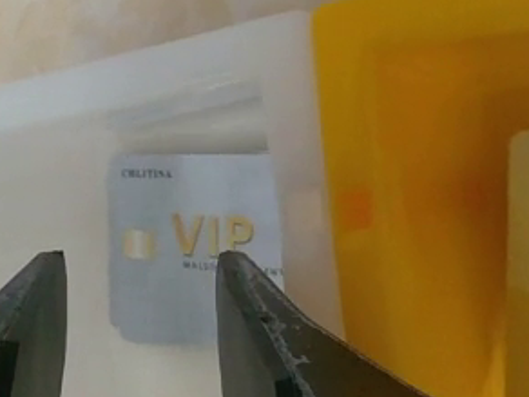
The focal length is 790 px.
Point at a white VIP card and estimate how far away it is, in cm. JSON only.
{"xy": [191, 202], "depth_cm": 23.0}
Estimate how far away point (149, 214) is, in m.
0.24
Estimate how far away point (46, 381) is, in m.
0.12
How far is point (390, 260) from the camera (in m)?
0.13
